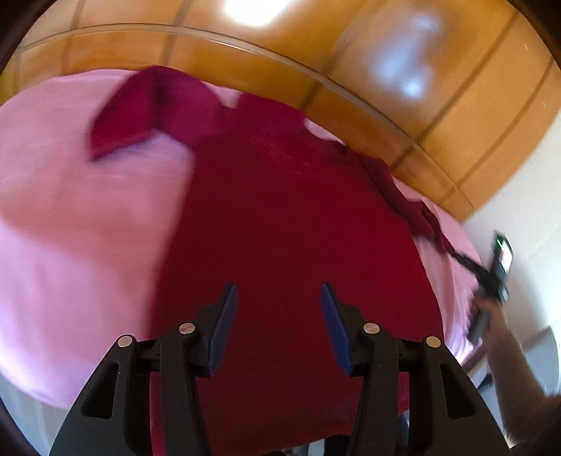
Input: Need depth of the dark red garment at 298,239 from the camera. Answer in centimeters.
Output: 23.0
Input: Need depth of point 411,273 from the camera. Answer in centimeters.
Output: 30.3
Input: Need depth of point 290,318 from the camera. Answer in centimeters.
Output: 17.1
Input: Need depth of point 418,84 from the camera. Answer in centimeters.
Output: 38.1
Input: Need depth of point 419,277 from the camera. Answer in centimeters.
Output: 30.8
